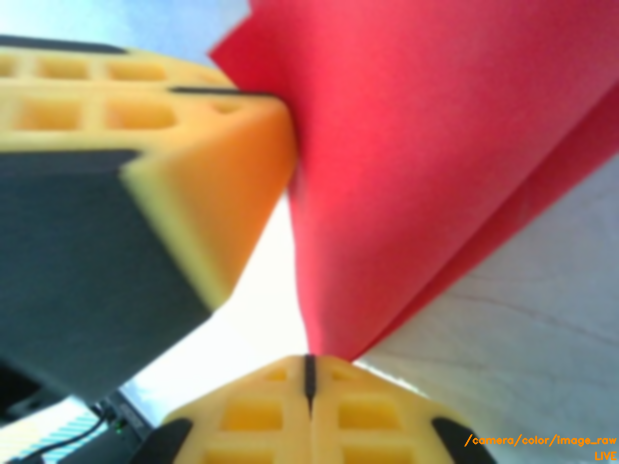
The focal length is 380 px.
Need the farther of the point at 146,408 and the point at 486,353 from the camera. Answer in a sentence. The point at 146,408 is further.
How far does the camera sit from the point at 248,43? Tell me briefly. Depth: 6.9 cm.
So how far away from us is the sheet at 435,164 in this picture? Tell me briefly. Maybe 5.6 cm.
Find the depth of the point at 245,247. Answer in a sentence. The camera is 7.2 cm from the point at 245,247.
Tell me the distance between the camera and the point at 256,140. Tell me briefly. Somewhere near 6.7 cm.
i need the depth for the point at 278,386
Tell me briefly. Maybe 7.4 cm.
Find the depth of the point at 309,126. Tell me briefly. 7.1 cm.
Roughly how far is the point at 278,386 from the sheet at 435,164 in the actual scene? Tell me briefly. Just about 5.0 cm.
